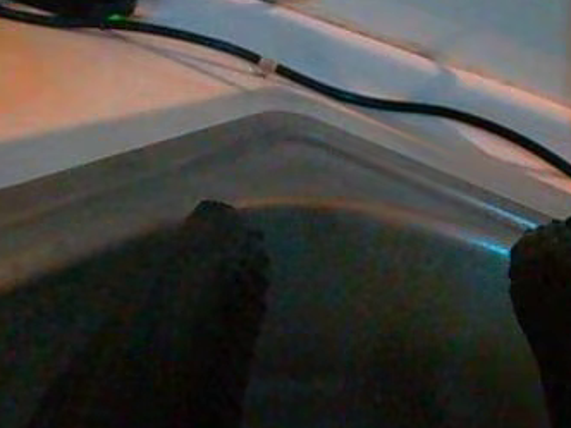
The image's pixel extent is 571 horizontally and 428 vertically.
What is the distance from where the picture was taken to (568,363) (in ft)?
0.275

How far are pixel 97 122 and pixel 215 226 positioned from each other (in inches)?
8.38

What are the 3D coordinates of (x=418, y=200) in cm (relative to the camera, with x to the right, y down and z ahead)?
(5.8, -0.6, 29.8)

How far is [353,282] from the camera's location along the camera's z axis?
0.289 meters

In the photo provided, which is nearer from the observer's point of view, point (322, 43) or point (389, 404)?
point (389, 404)

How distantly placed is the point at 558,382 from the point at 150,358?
0.052 m

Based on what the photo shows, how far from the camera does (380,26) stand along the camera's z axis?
0.383 metres

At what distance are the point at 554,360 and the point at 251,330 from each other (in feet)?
0.129

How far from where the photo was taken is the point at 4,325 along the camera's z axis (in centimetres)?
19.3

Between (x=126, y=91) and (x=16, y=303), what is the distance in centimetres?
16.0

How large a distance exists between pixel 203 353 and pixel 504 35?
0.321 metres

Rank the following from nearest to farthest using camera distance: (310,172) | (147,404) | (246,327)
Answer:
(147,404), (246,327), (310,172)

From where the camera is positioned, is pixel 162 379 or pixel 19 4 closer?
pixel 162 379

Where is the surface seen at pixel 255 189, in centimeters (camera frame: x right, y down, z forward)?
(-1.1, -1.0, 27.5)

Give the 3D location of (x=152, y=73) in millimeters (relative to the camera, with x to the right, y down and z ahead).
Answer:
(-68, -73, 363)

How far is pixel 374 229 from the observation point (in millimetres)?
285

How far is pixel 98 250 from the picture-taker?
219mm

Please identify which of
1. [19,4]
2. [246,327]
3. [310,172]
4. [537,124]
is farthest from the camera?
[19,4]

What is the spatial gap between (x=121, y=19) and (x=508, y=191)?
0.792ft

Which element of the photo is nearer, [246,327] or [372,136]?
[246,327]

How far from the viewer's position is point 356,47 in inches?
15.23

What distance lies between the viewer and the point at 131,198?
0.797ft

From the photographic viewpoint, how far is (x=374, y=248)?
28.6 centimetres
